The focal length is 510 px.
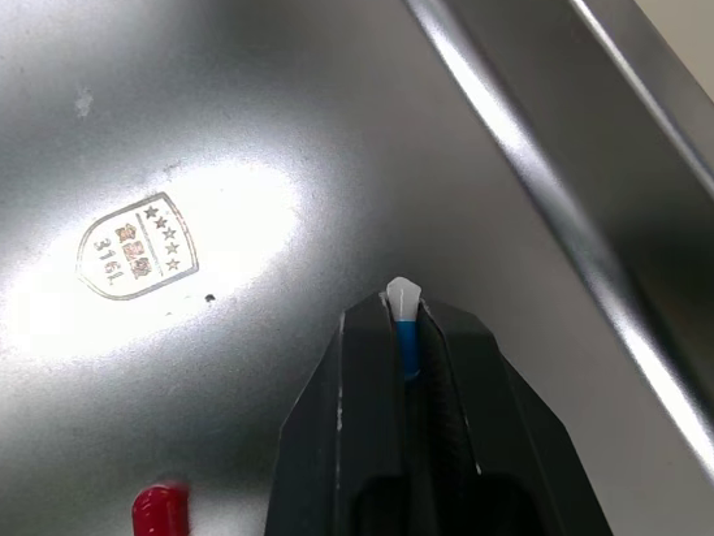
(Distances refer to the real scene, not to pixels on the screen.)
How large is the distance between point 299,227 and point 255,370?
0.03 meters

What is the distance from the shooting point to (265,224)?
0.348 feet

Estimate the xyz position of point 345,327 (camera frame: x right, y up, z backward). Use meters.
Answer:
(-0.002, -0.009, -0.080)

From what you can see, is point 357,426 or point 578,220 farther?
point 578,220

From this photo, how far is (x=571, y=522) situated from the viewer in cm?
5.7

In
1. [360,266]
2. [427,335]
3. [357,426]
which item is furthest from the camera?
[360,266]

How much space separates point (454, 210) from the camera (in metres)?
0.11

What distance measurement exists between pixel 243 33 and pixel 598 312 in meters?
0.10

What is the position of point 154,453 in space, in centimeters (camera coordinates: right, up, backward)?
(-3.8, -3.5, -9.5)

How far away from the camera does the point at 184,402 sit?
97mm

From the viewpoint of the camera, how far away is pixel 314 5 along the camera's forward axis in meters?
0.12

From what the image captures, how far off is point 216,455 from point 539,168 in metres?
0.09

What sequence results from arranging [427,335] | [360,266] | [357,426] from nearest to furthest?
[357,426], [427,335], [360,266]

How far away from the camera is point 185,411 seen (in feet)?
0.32

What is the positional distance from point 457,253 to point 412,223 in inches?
0.44

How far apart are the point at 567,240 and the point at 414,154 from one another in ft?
0.12

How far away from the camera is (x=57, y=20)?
0.382 ft

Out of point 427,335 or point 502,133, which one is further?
point 502,133

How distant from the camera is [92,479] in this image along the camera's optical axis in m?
0.09

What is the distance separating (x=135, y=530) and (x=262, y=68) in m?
0.10

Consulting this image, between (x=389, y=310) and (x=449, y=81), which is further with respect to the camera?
(x=449, y=81)

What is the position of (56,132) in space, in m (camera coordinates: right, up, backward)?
(-0.065, 0.029, -0.110)

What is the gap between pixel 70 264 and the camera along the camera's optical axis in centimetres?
10.3
